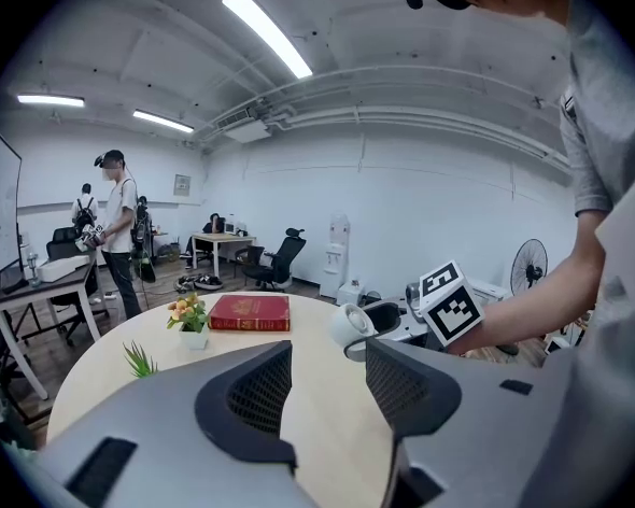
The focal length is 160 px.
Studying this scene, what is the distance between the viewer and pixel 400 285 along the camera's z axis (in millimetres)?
2315

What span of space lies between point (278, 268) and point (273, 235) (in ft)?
4.052

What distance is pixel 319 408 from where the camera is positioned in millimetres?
258

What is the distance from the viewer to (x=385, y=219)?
2.324m

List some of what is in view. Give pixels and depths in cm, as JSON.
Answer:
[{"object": "fan", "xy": [349, 325], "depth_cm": 21.4}]

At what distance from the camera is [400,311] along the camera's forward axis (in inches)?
9.45

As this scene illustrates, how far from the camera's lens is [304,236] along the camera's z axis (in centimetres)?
292.7

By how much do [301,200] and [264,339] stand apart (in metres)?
2.721

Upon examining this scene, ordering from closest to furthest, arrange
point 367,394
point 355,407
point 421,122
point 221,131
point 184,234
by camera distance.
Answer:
point 355,407 < point 367,394 < point 421,122 < point 221,131 < point 184,234

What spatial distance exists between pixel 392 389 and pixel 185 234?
5428 millimetres

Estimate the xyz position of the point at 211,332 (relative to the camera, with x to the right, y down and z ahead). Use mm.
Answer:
(-352, 253, 454)

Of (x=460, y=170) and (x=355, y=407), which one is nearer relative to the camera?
(x=355, y=407)

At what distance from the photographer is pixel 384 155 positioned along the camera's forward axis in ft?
7.329

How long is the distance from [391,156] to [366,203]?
2.858 feet

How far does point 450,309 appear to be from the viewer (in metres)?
0.145

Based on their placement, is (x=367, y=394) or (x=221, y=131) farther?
(x=221, y=131)

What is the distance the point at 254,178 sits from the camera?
331.6 cm

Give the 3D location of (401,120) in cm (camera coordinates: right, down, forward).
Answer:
(114.3, -189.0, 172.9)
